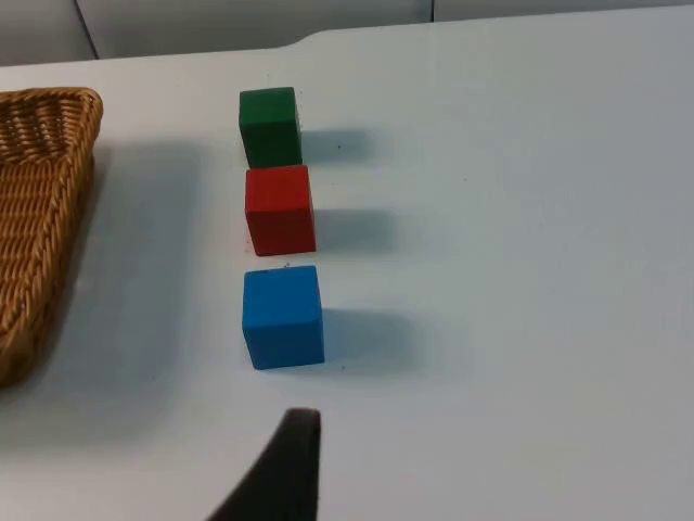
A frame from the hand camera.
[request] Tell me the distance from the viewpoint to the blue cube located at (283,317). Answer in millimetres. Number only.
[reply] 413
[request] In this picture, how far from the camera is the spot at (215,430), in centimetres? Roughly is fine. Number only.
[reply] 43
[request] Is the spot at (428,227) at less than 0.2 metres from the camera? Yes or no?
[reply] No
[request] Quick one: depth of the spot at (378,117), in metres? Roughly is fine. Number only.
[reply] 0.61
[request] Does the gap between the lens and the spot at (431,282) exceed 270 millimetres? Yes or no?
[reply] Yes
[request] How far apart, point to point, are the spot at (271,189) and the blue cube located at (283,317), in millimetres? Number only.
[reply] 117
